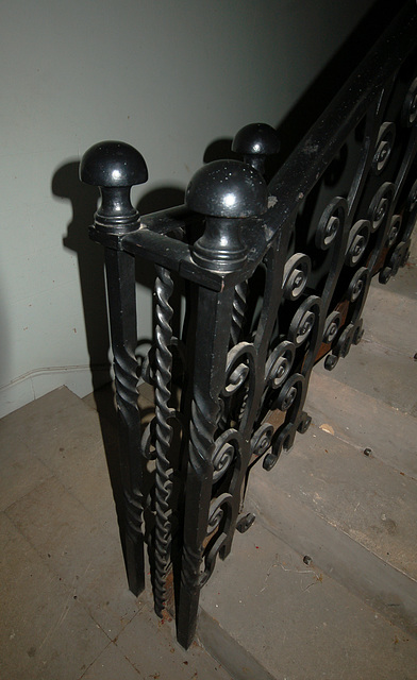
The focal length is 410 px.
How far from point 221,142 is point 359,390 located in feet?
5.53

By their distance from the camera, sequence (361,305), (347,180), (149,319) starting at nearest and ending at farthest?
(361,305) < (149,319) < (347,180)

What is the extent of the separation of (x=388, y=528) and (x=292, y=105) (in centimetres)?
266

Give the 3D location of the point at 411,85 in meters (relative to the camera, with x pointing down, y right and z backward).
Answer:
(-0.61, 0.48, -0.98)

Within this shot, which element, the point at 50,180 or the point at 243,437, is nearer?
the point at 243,437

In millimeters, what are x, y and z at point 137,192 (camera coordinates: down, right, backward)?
(-748, -359, -2088)

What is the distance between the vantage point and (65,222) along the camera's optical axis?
1.83m

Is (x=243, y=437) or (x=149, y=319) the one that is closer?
(x=243, y=437)

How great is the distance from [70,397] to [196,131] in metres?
1.55

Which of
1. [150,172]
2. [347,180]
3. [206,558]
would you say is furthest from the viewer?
[347,180]

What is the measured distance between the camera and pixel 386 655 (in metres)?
1.10

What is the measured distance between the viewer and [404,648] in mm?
1106

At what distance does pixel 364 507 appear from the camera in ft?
4.08

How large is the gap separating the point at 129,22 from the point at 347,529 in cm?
204

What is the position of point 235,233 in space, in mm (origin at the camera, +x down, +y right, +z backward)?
(-159, 40, -613)

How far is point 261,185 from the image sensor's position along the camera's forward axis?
60 cm

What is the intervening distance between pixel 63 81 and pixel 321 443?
5.45 feet

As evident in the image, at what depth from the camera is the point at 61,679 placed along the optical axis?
1180mm

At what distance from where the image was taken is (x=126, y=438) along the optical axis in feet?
3.30

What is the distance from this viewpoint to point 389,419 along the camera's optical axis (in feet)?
4.54

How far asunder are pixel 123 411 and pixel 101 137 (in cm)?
137

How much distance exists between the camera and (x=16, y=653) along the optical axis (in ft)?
3.95
